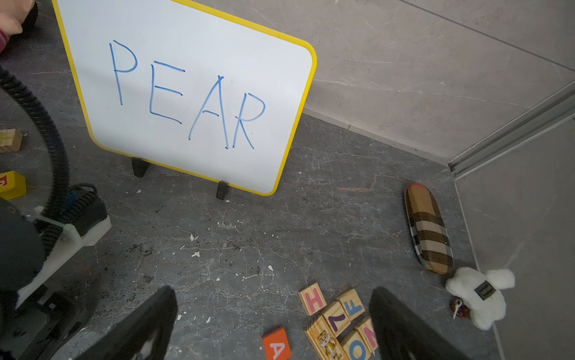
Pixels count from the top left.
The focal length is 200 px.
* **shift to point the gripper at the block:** Left by 0.2 centimeters, down by 20.0 centimeters
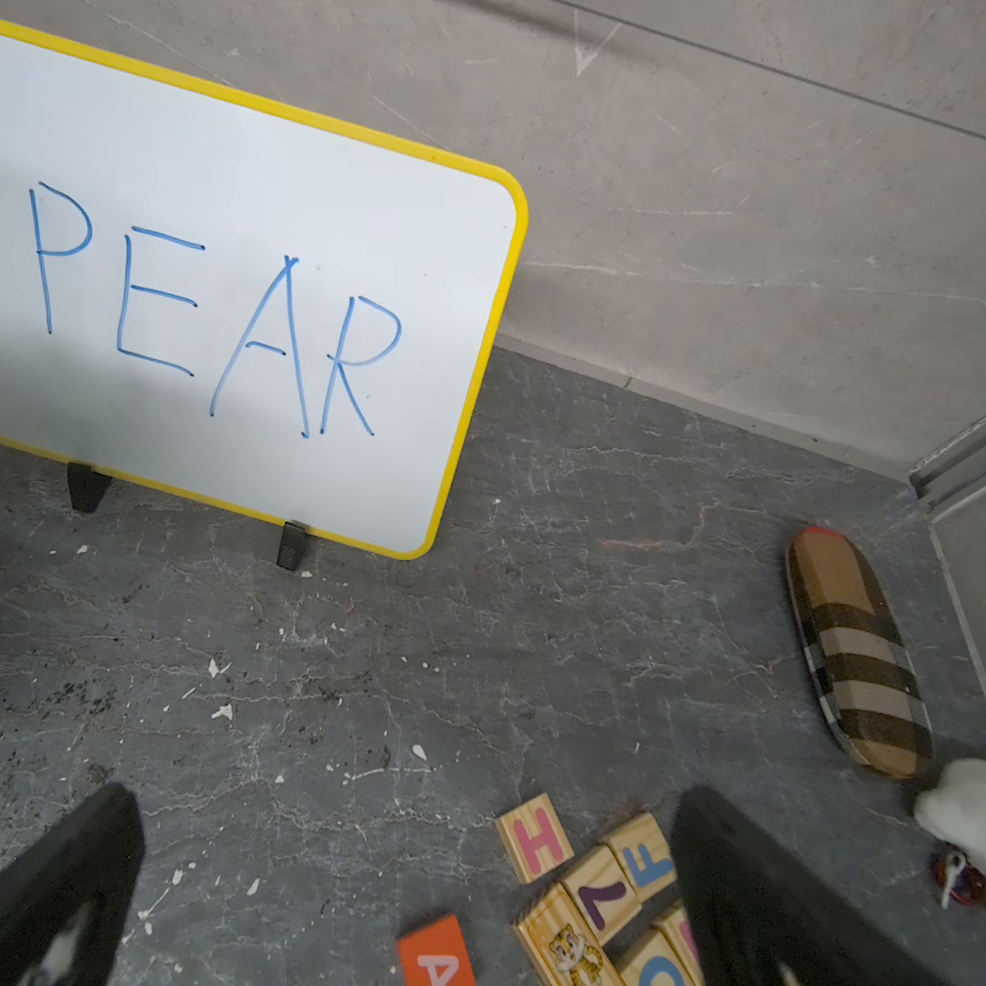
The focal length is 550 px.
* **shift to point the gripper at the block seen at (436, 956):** Right by 0.8 centimeters, down by 20.5 centimeters
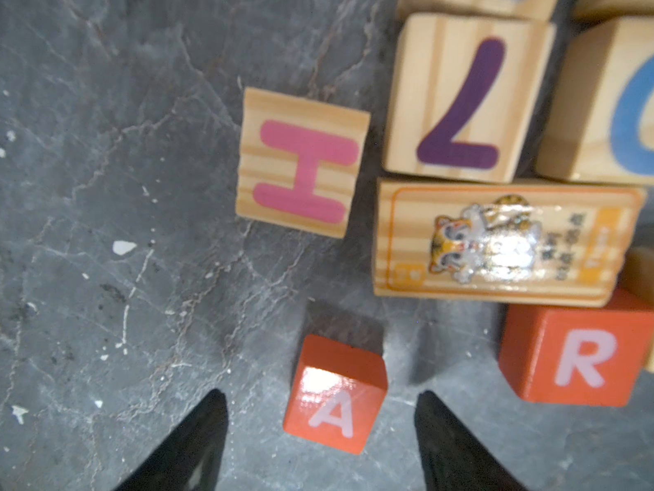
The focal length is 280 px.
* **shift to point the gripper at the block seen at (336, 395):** Right by 0.3 centimeters, up by 0.7 centimeters
